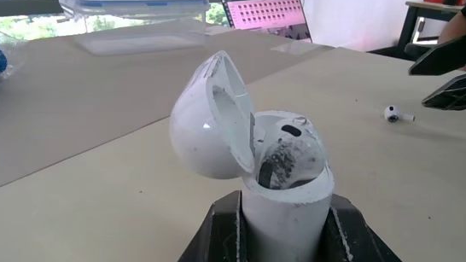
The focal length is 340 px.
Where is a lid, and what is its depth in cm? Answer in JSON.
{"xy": [84, 2], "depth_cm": 41.0}
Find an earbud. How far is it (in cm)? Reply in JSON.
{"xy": [393, 113], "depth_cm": 32.2}
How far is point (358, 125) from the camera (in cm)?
31.6
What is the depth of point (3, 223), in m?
0.175
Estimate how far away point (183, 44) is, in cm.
51.2
